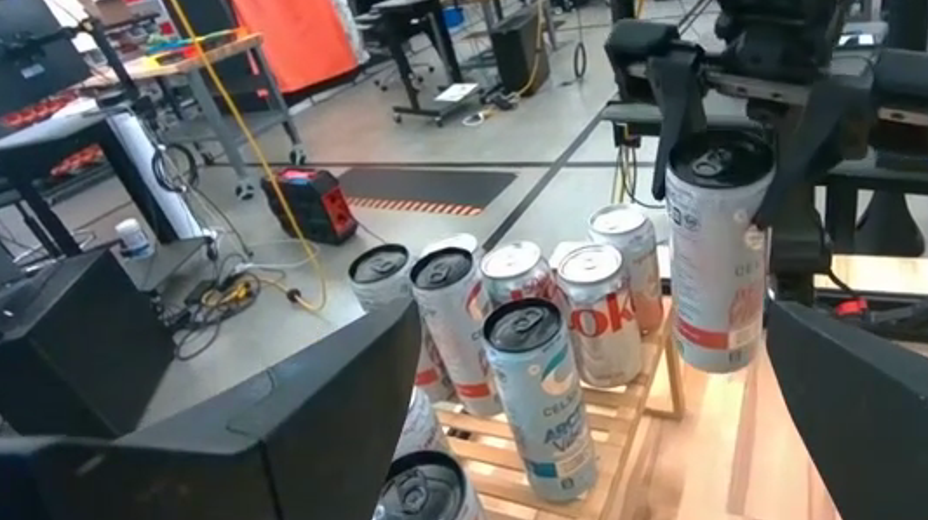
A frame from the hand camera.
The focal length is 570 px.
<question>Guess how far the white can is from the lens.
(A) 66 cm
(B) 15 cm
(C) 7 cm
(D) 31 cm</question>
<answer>D</answer>
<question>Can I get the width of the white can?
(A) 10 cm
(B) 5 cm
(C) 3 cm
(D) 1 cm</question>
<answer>B</answer>
